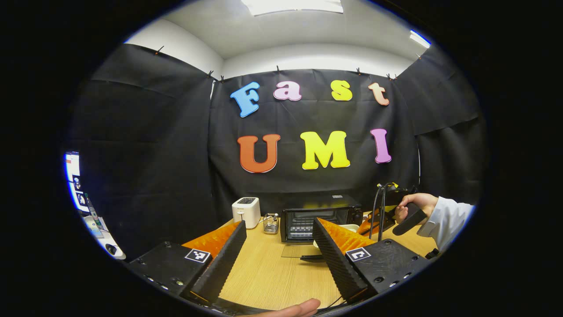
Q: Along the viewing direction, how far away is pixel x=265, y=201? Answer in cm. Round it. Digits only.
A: 88
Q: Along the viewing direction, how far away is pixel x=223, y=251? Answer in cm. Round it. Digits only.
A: 8
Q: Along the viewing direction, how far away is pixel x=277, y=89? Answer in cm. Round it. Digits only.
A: 97
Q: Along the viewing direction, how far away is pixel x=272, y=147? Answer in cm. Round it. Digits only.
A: 94
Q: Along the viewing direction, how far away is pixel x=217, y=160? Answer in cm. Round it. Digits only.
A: 94
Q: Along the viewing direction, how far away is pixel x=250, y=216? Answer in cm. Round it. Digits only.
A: 62
